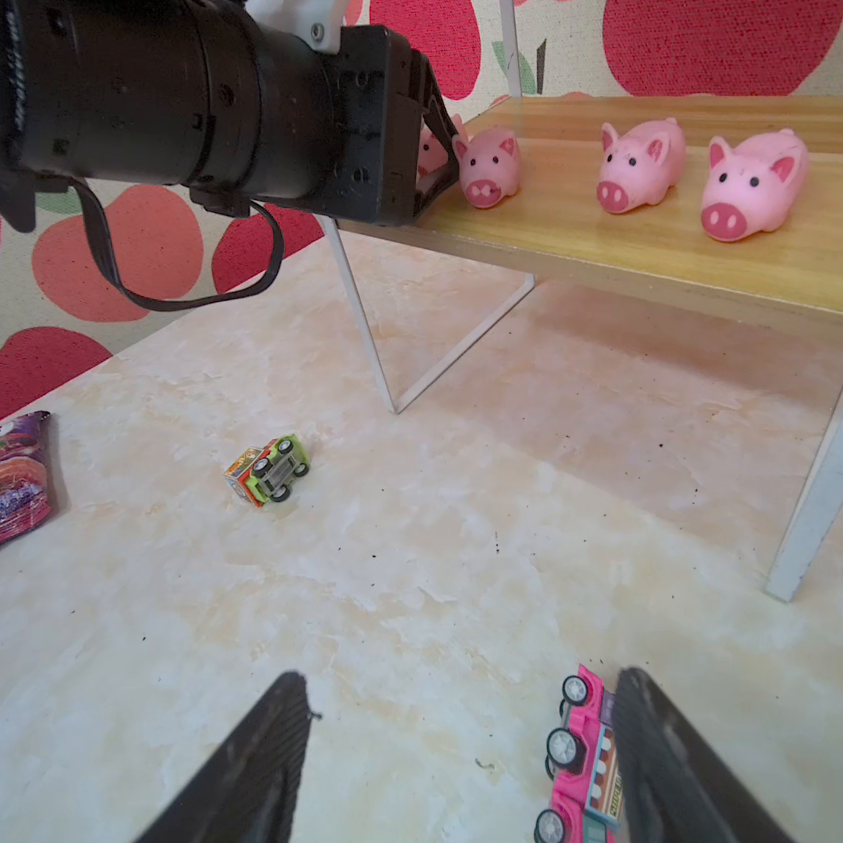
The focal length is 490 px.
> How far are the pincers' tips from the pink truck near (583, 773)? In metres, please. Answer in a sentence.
The pink truck near (583, 773) lies roughly 0.142 metres from the fingertips.
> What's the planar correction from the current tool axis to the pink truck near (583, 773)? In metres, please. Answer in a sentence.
To line the gripper up with the pink truck near (583, 773) in its own frame, it should move 0.051 metres to the right and 0.120 metres down.
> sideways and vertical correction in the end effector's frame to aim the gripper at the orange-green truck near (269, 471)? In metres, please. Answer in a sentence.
The alignment correction needed for the orange-green truck near (269, 471) in the end effector's frame is 0.137 metres to the left and 0.104 metres down.
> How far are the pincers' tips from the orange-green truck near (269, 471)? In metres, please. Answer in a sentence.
The orange-green truck near (269, 471) lies roughly 0.297 metres from the fingertips.
